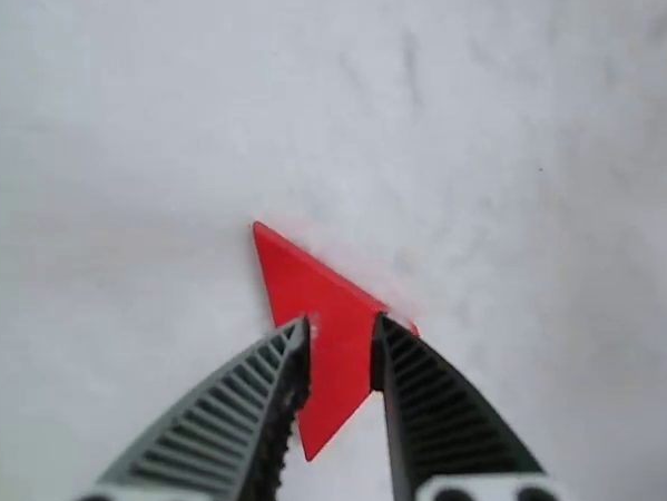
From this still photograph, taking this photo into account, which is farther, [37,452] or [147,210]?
[37,452]

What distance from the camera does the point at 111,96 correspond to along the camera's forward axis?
15.3 cm

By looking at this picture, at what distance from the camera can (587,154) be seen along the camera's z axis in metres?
0.153

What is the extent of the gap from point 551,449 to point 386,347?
12.6 cm

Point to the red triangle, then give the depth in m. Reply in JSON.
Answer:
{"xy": [319, 302], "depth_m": 0.163}

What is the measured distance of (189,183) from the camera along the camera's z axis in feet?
0.532

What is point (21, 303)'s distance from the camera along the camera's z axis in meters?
0.184

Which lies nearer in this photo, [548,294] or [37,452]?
[548,294]

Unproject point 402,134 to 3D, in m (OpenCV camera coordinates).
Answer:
(0.021, -0.035, 0.153)

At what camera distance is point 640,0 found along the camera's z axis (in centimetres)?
13.5

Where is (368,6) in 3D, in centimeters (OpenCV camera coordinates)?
(1.0, -6.8, 13.9)

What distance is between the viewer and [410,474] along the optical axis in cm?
8.2

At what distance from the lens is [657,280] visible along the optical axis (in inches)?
6.62

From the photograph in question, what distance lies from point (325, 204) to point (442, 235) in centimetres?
4.0

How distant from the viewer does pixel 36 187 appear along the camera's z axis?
0.166 meters

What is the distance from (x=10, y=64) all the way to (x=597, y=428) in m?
0.238

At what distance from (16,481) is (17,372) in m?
0.062

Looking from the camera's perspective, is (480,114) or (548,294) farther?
(548,294)
